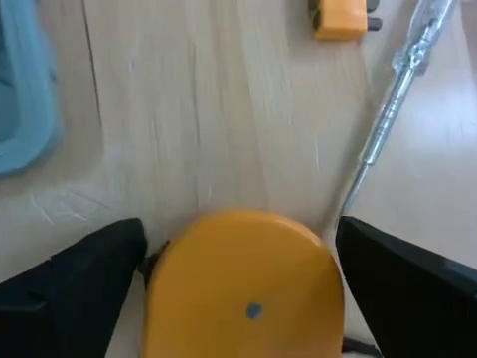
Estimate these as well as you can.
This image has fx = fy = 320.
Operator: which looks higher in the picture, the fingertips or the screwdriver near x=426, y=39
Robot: The screwdriver near x=426, y=39 is higher in the picture.
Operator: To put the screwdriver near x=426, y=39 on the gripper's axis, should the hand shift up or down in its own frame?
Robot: It's up in the gripper's frame.
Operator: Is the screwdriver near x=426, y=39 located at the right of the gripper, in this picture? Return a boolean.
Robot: True
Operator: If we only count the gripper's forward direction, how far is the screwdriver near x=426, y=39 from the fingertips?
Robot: I'd say 38 millimeters.
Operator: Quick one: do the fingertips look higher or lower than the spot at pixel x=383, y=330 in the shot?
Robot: The fingertips are higher in the shot.
